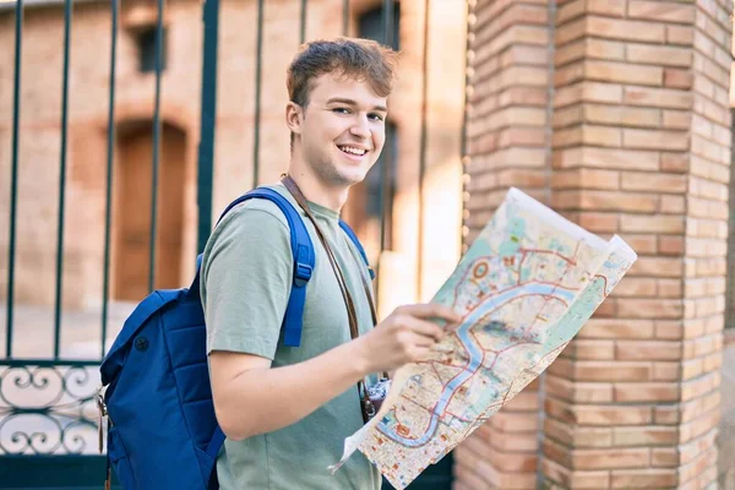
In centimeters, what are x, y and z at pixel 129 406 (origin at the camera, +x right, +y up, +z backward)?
(-47, -32, -139)

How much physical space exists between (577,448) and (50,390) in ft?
16.2

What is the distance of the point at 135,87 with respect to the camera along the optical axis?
10352 millimetres

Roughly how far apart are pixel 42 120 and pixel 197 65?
2858 mm

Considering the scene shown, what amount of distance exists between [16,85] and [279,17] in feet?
16.4

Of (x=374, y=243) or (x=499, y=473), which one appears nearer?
(x=499, y=473)

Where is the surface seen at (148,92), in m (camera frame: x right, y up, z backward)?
(-3.21, 2.24, -10.38)

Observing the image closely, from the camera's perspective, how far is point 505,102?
318cm

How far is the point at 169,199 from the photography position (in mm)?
10625

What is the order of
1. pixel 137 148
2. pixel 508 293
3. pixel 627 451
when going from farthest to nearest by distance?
pixel 137 148, pixel 627 451, pixel 508 293

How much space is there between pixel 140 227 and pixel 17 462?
7.86m

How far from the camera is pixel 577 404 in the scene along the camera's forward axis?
2912mm

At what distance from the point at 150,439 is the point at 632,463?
89.1 inches

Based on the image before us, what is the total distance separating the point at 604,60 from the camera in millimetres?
2953

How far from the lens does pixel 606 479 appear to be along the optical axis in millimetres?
2932

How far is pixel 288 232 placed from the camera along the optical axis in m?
1.26

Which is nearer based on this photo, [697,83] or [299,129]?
[299,129]

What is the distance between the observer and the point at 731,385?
3598 mm

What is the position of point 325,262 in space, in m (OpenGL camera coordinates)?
(-0.08, -0.03, -1.37)

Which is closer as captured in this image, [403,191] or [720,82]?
[720,82]

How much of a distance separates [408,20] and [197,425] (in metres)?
6.28

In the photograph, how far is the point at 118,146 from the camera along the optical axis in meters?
10.9

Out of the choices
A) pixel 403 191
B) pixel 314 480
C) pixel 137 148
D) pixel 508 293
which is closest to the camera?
pixel 508 293
